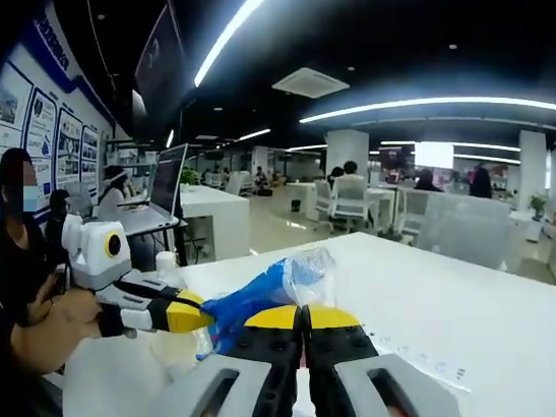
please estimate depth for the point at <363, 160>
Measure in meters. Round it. approximately 4.84 m
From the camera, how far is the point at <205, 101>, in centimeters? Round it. approximately 408 cm
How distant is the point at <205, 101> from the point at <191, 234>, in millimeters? approximately 3191 mm
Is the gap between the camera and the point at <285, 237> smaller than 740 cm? yes
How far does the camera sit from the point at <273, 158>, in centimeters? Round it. approximately 529 cm
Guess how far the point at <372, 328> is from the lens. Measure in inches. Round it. approximately 14 in
